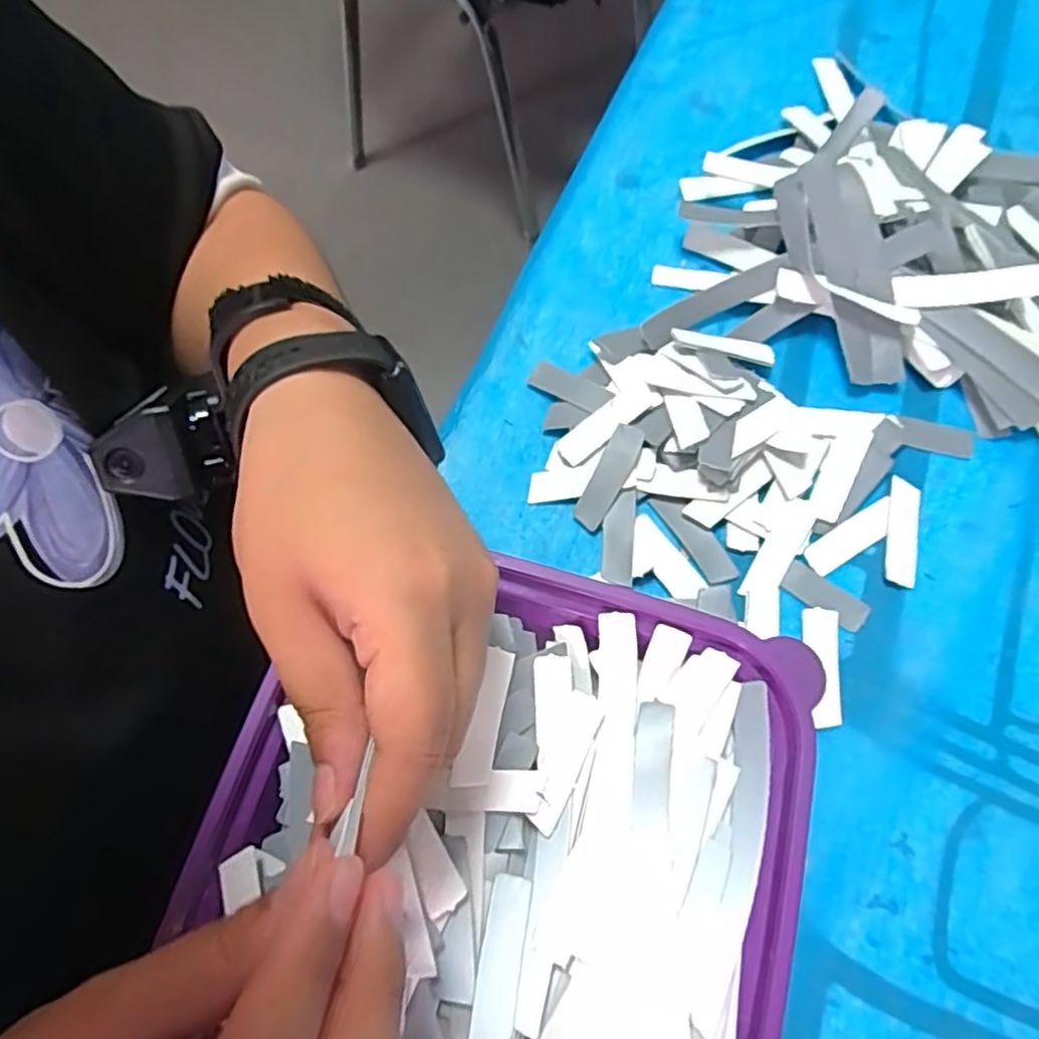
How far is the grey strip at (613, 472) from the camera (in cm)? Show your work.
Edge pixels: (637, 427), (582, 526)
Real size ≈ 4.9 cm
Apparent size = sqrt((637 - 582)^2 + (526 - 427)^2) = 113 px
Focal length ≈ 690 px
Depth = focal length * real size / apparent size = 690 * 4.9 / 113 = 29.9 cm
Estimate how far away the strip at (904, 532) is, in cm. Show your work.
Edge pixels: (906, 480), (898, 586)
Real size ≈ 4.6 cm
Apparent size = sqrt((906 - 898)^2 + (586 - 480)^2) = 106 px
Depth = focal length * real size / apparent size = 690 * 4.6 / 106 = 29.9 cm
